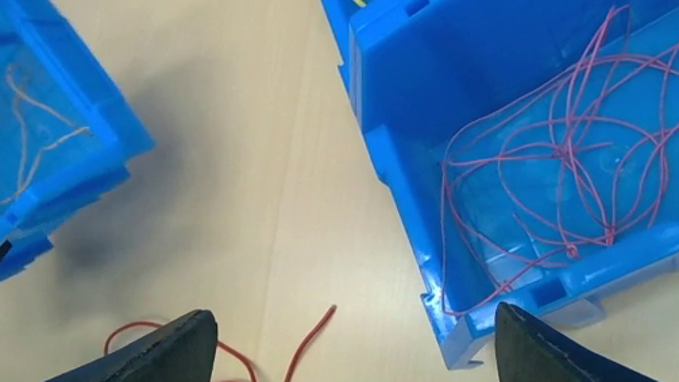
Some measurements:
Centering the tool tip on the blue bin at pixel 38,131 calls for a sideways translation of 11 inches left.
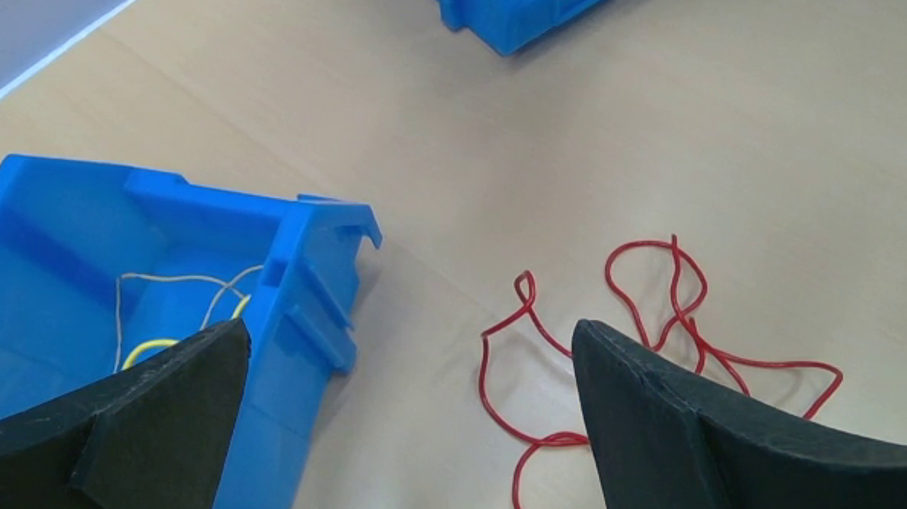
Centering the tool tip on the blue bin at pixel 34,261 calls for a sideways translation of 7 inches left.
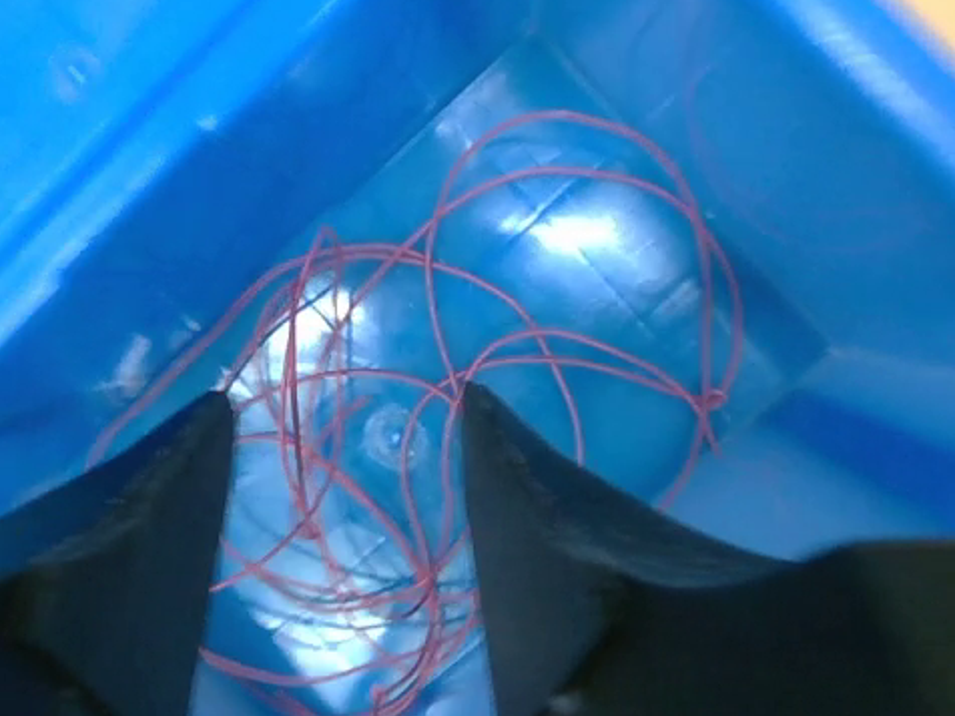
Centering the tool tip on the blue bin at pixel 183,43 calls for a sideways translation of 1 inch left.
